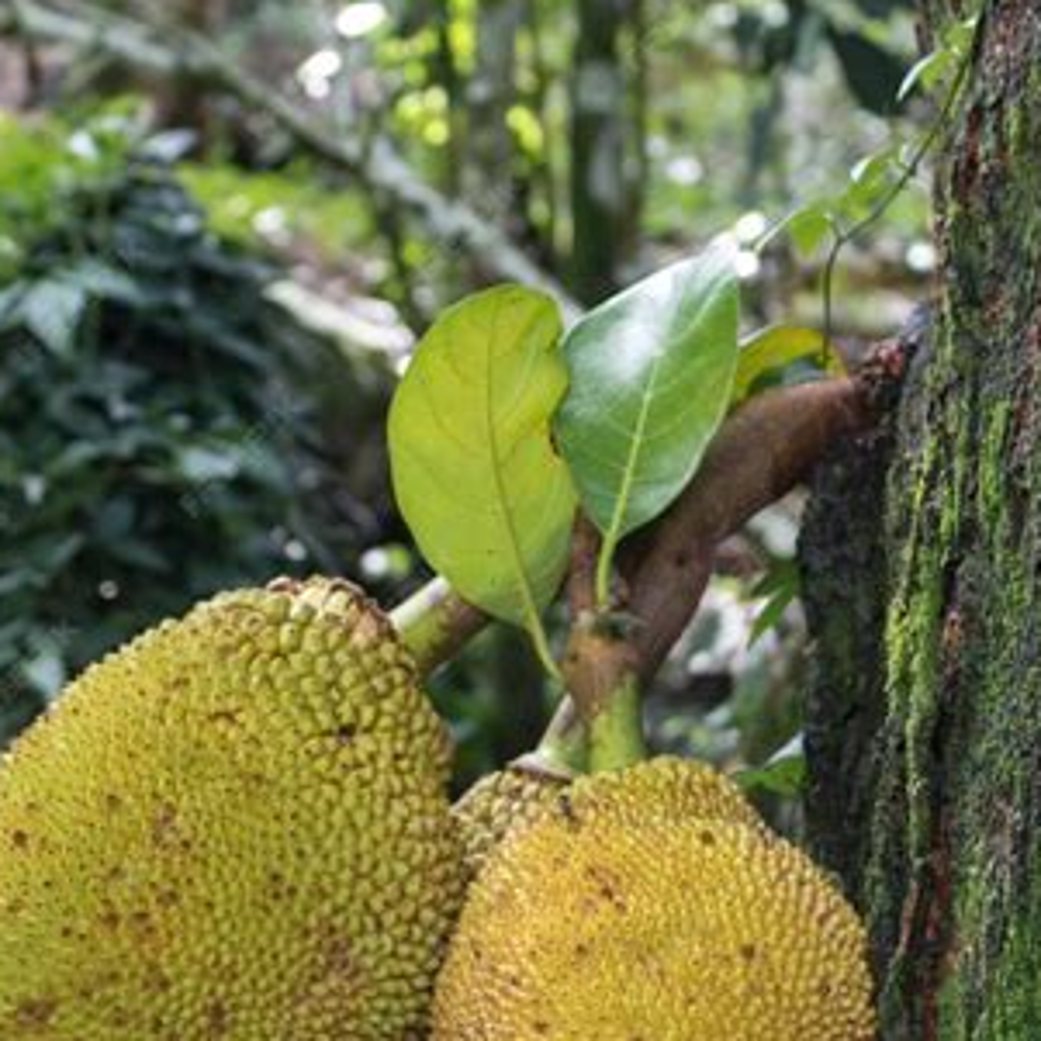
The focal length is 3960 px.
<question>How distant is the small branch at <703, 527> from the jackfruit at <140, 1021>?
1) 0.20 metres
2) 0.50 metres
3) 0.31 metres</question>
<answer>3</answer>
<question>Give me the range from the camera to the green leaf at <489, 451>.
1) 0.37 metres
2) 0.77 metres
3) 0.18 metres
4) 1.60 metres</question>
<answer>4</answer>
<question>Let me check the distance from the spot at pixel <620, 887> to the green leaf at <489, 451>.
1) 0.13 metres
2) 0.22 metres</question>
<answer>2</answer>
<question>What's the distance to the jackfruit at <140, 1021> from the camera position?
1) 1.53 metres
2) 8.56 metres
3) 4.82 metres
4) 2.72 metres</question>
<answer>1</answer>
